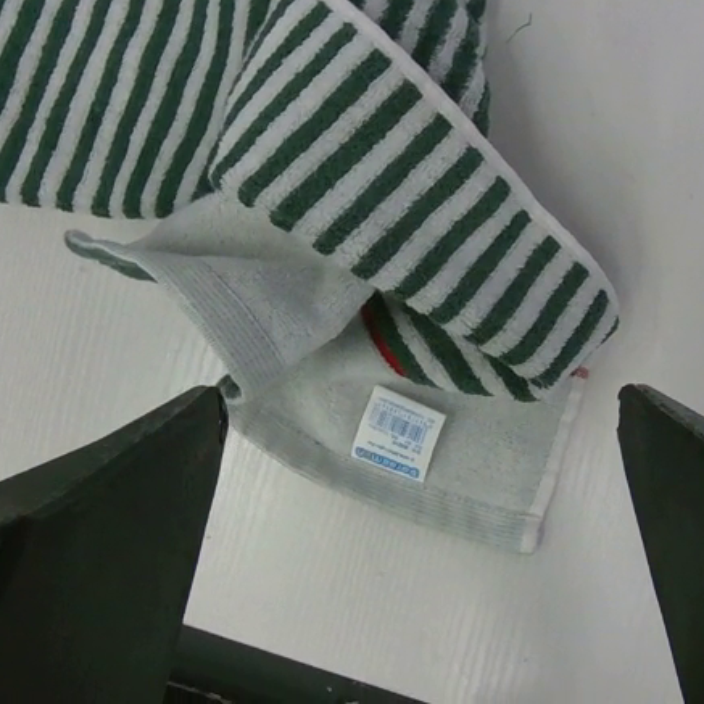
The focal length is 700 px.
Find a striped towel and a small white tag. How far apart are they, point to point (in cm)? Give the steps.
Striped towel: at (74, 71), depth ≈ 31.7 cm
Small white tag: at (397, 430), depth ≈ 31.6 cm
Offset across the image ≈ 22.1 cm
Depth offset = 31.7 − 31.6 = 0.1 cm
Total distance = √(offset across the image² + depth offset²) = √(22.1² + 0.1²) = 22.1 cm
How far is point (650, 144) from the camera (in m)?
0.303
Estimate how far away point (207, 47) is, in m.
0.310
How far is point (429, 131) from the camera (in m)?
0.240
